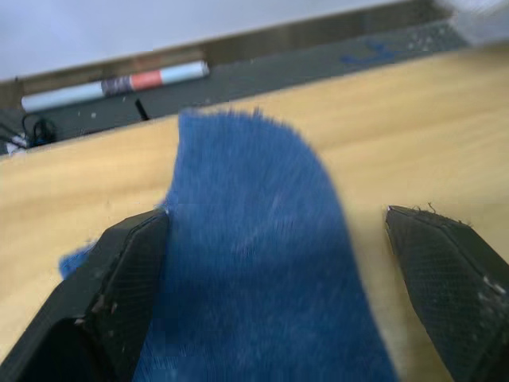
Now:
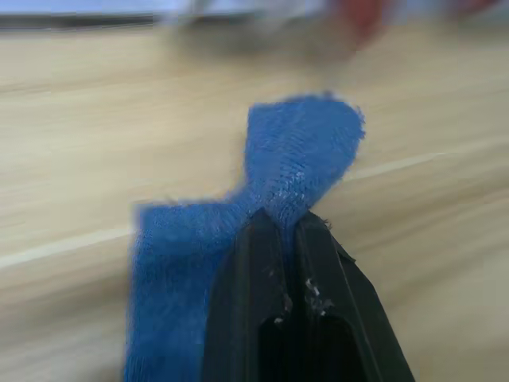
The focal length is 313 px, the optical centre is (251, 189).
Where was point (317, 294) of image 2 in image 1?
on the gripper
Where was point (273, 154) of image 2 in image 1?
moved
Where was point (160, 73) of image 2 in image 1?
[445, 119]
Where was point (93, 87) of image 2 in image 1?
[377, 142]
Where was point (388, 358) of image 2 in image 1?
on the gripper
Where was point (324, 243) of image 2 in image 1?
on the gripper
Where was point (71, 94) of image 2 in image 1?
[356, 152]
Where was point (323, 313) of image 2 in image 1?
on the gripper
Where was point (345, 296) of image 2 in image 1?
on the gripper
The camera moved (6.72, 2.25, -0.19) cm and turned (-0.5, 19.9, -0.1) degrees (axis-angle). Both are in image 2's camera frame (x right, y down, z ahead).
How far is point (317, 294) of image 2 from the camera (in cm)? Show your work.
Same point in image 1: it moves with the camera, so can't triangulate
Depth by eye ≈ 6.2 cm
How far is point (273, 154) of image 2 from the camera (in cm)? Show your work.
Same point in image 1: it moved, so can't triangulate
Depth by eye ≈ 10.0 cm
